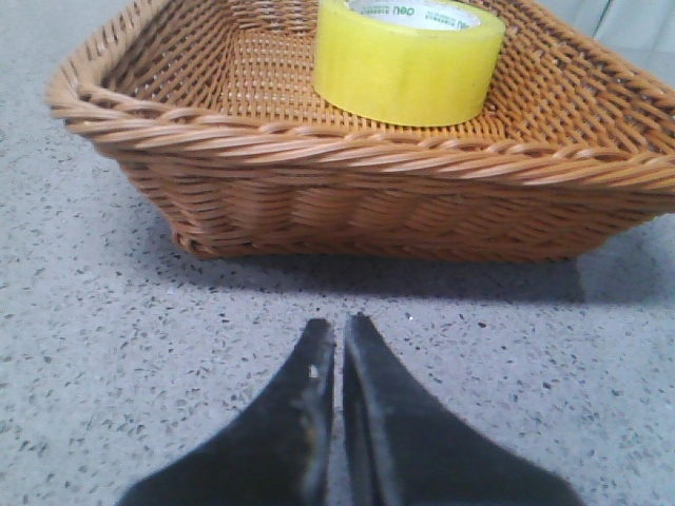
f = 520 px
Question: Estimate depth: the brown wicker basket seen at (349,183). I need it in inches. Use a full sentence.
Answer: Looking through the camera, the brown wicker basket seen at (349,183) is about 6.2 inches away.

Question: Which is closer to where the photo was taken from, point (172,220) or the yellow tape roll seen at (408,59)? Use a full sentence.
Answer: The nearer to the camera, of point (172,220) and the yellow tape roll seen at (408,59), is point (172,220).

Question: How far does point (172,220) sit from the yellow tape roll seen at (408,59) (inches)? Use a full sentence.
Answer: The direct distance between the yellow tape roll seen at (408,59) and point (172,220) works out to 6.3 inches.

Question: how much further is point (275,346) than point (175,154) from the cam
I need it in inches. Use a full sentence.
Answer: The depth gap between point (175,154) and the farther point (275,346) is 0.9 inches.

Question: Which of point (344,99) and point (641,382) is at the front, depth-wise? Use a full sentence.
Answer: The nearer to the camera, of point (344,99) and point (641,382), is point (641,382).

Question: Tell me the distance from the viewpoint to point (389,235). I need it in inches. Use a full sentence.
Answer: In camera coordinates, point (389,235) has a depth of 7.6 inches.

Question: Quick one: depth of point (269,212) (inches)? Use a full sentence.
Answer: From where the picture was taken, point (269,212) is about 6.8 inches away.

